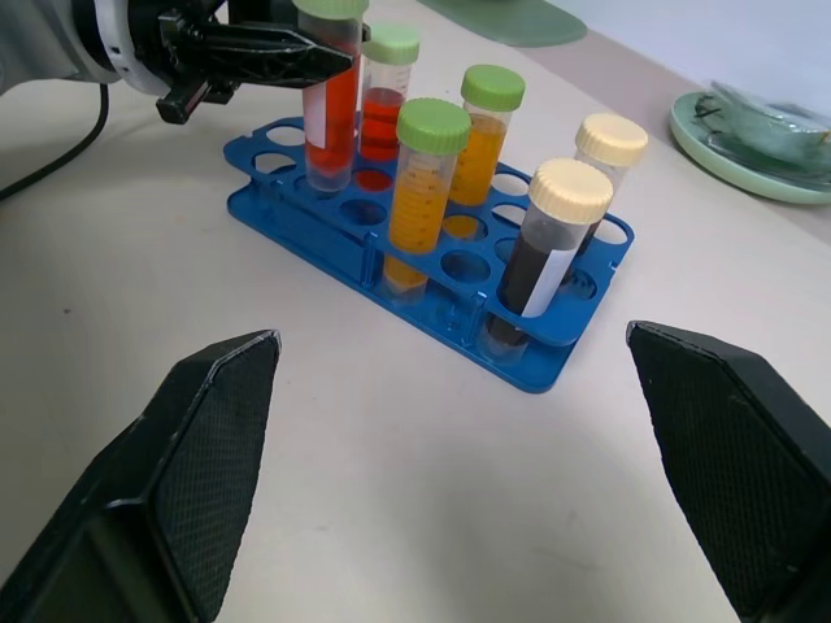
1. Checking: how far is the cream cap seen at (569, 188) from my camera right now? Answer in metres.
0.215 m
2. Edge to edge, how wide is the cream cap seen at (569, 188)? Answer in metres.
0.033 m
